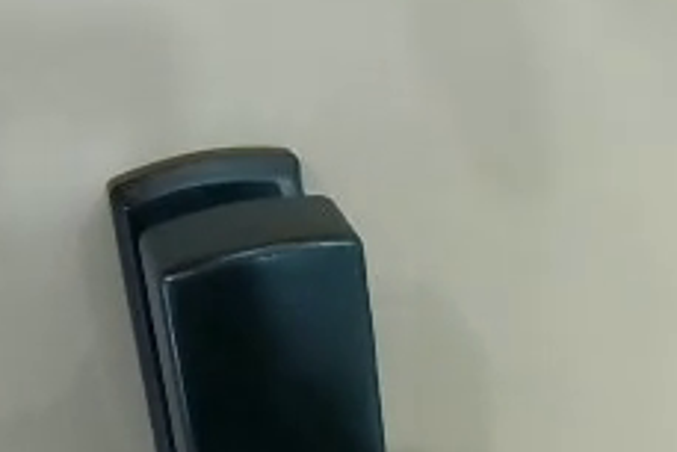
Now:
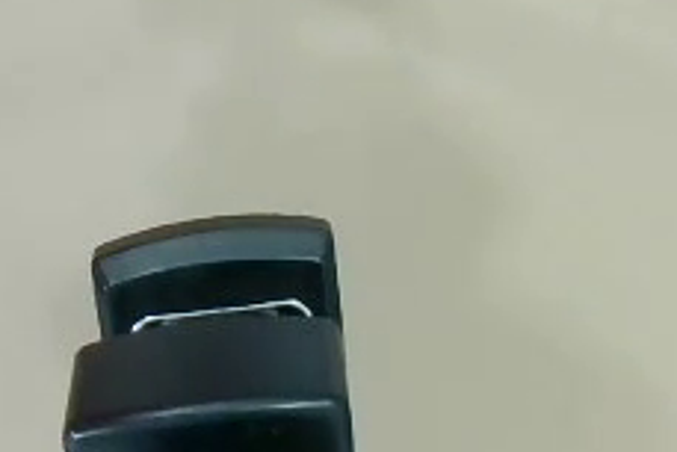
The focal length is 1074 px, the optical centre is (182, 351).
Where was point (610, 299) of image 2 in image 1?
out of view
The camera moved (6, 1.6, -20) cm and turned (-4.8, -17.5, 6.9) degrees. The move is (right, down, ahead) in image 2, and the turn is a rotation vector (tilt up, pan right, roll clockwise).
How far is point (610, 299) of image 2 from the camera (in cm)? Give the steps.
Same point in image 1: out of view, so can't triangulate
Depth by eye ≈ 36.2 cm
